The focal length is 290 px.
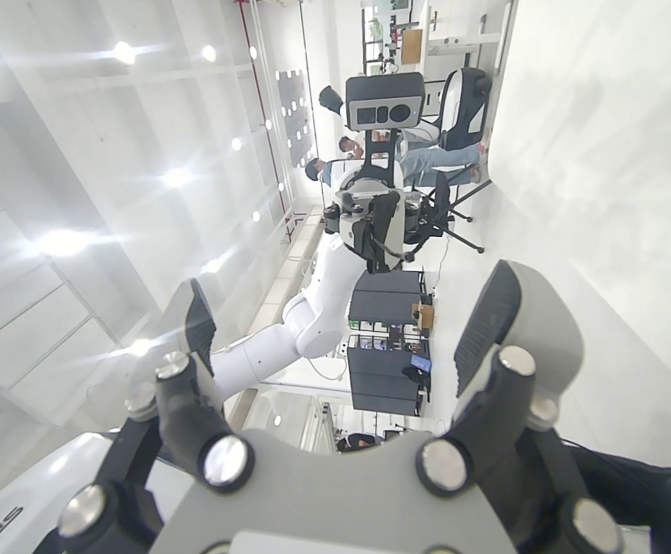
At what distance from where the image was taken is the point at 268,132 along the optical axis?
254.07 inches

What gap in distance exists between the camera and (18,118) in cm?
285.4

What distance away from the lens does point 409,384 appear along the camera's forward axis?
4.521 meters

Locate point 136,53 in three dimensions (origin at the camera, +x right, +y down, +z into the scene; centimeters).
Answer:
(-275.6, -311.2, 379.6)

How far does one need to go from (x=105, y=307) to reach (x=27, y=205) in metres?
1.487

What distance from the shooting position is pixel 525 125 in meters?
0.318

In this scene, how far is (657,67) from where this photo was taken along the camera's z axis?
160 mm

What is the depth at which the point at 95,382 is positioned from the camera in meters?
4.008

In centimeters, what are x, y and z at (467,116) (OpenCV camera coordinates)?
(111.3, -135.7, 229.8)

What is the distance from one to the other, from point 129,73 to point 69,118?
1102mm

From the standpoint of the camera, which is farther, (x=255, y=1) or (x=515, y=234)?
(x=255, y=1)

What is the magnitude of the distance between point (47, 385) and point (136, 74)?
13.670 feet

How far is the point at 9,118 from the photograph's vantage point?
280.8cm

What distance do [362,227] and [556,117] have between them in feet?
0.738

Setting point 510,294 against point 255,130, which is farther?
point 255,130

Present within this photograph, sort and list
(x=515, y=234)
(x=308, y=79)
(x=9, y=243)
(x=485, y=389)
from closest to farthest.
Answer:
1. (x=485, y=389)
2. (x=515, y=234)
3. (x=9, y=243)
4. (x=308, y=79)

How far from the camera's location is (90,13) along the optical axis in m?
3.287

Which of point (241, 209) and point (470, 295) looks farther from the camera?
point (241, 209)

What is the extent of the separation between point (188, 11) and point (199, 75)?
99.1 centimetres

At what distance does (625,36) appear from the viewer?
0.599 ft

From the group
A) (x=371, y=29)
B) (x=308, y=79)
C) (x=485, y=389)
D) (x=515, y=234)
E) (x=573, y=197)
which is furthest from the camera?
(x=308, y=79)

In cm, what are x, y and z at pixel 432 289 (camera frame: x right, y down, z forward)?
(150.5, 17.0, 442.2)

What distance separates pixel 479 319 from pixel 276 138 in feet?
24.283
